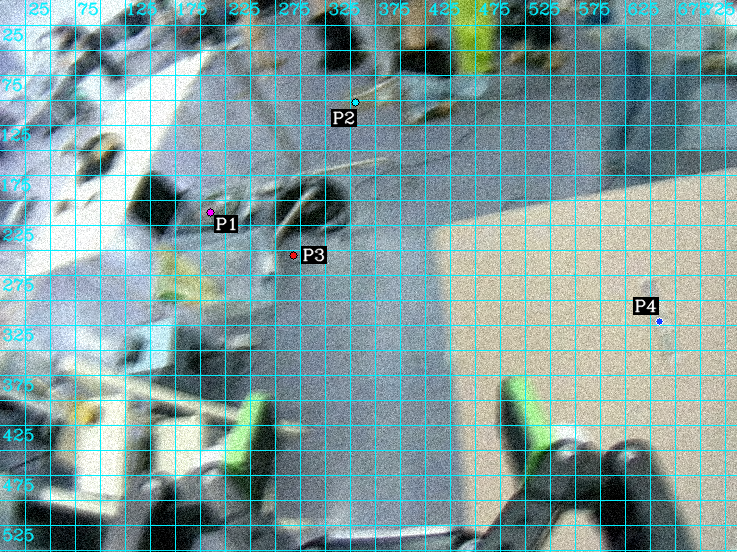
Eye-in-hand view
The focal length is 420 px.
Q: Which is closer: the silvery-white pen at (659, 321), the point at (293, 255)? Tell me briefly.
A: The nearer one is the silvery-white pen at (659, 321).
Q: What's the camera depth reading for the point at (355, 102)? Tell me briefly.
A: I'd estimate 2.50m.
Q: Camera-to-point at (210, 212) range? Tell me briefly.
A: Roughly 2.16m from the viewpoint.
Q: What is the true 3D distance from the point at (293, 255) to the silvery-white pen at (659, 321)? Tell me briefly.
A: I get 1.69m.
